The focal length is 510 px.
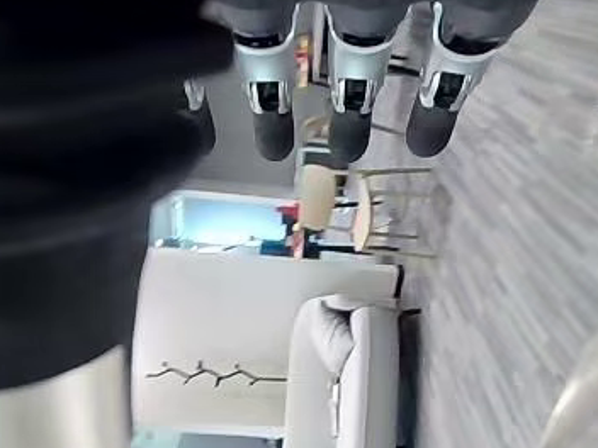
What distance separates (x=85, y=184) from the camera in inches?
2.68

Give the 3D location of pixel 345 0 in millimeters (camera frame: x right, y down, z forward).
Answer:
(8, -37, 89)

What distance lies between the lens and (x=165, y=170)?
0.241 feet

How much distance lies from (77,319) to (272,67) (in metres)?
0.09

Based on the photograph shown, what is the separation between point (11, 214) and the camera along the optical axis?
64 millimetres

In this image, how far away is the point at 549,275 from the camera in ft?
3.49

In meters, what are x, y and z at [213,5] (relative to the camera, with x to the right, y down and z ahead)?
(-0.012, -0.030, 0.071)

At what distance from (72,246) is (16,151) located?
2.0 cm

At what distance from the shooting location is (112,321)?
113 mm

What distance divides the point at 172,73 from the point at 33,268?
0.04m

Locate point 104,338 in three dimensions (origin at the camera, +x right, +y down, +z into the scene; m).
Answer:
(-0.046, 0.027, 0.119)

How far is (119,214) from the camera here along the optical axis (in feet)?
0.25

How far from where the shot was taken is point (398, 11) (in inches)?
4.68

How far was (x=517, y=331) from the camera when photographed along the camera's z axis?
1158 millimetres

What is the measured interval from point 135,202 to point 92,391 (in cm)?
7.7

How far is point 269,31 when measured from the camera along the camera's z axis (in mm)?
132
